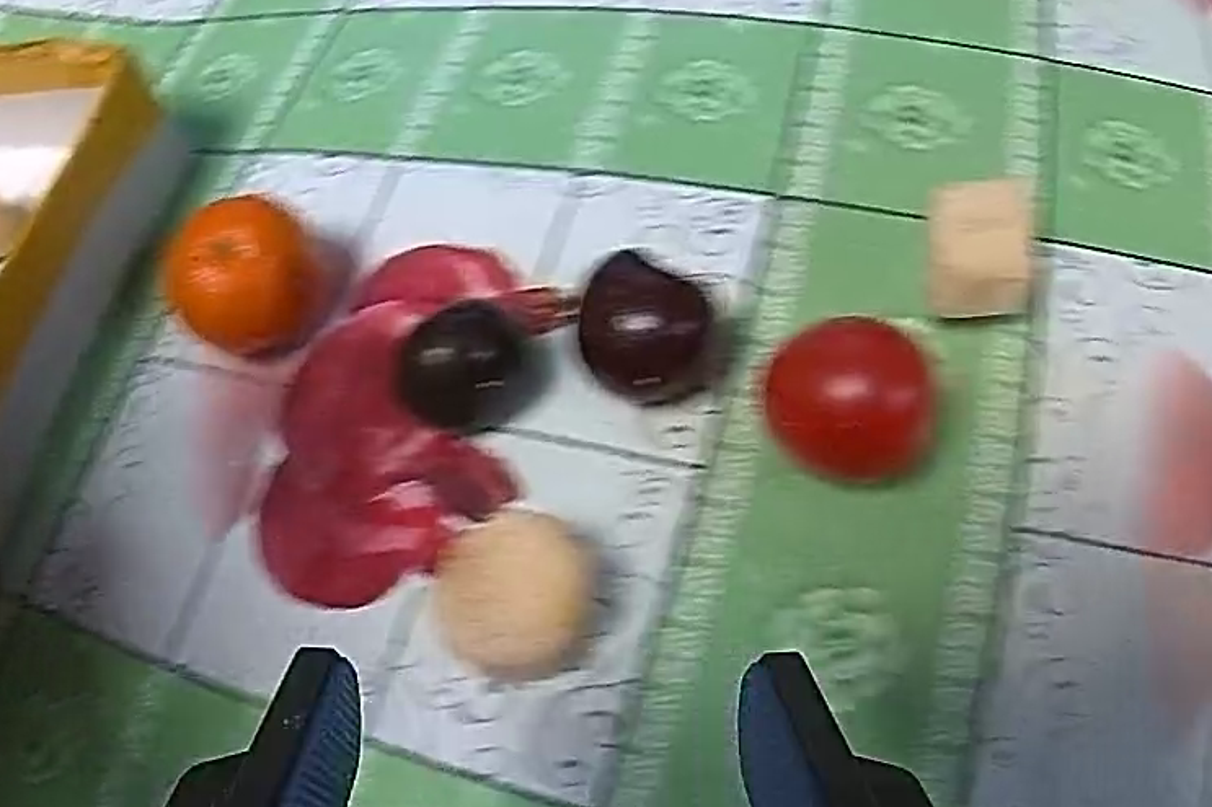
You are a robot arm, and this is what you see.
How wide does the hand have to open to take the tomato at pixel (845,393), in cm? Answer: The width of the tomato at pixel (845,393) is 3.0 cm.
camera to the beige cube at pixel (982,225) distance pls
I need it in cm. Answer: The beige cube at pixel (982,225) lies at roughly 17.5 cm from the camera.
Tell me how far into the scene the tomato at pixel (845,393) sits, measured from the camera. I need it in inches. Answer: The camera sees the tomato at pixel (845,393) at a depth of 6.5 in.
